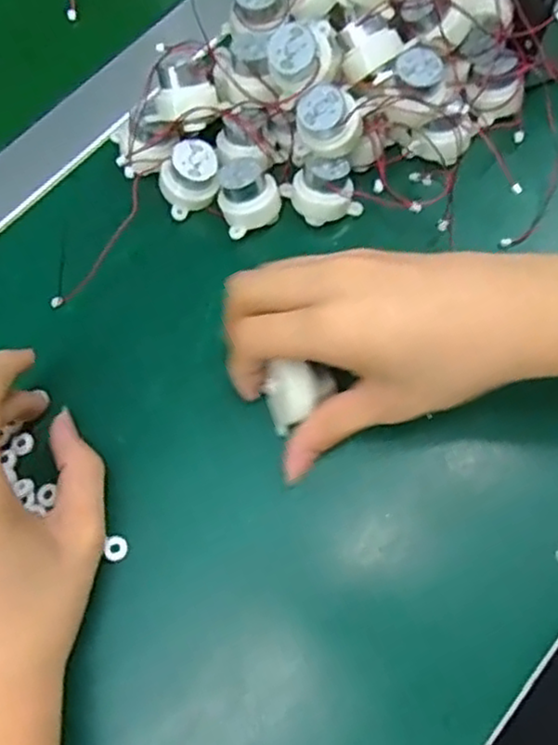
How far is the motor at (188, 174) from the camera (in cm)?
37.0
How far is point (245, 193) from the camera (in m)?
0.351
